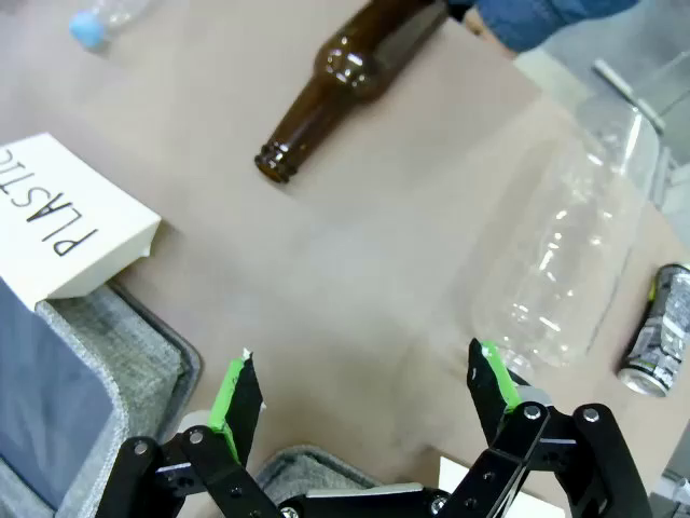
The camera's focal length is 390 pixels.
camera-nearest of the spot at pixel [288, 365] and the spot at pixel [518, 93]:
the spot at pixel [288, 365]
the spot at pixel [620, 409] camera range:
10.5 in
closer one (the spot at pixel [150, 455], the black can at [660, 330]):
the spot at pixel [150, 455]
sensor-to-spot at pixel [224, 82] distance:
9.8 in
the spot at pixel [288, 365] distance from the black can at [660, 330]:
11.7 in
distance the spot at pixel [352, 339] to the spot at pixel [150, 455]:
6.7 in
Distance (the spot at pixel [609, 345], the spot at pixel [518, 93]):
8.7 in
